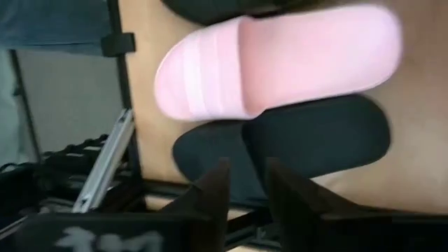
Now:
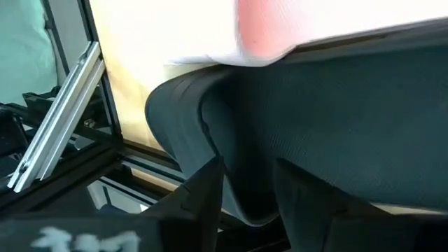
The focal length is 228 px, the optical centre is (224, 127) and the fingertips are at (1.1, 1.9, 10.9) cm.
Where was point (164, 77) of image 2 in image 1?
[182, 130]
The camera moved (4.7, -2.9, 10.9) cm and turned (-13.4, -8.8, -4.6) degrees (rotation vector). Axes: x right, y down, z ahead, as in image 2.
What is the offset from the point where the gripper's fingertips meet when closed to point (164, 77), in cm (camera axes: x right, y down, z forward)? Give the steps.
Match in image 1: (182, 130)
Lens distortion: small
Without the rotation = (182, 130) rotated by (13.4, 8.8, 4.6) degrees = (219, 74)
Disparity in x = 219 − 164 = 55 px
Pixels from centre = 219 − 224 = -5 px
Depth = (focal length × move right − pixels from centre × move ahead) / disparity = (228 × 4.7 − (-5) × 10.9) / 55 = (1071.6 − (-54.5)) / 55 = 1126.1 / 55 = 20.5 cm
Right of the camera = (x − centre x) × depth / focal length = (164 − 224) × 20.5 / 228 = -5.4 cm
Down from the camera = (y − centre y) × depth / focal length = (77 − 127) × 20.5 / 228 = -4.5 cm
Offset = (right, down, depth) − fingertips = (-5.4, -4.5, 20.5) − (1.1, 1.9, 10.9) = (-6.5, -6.4, 9.6) cm
Would closing now pinch that exact spot? no
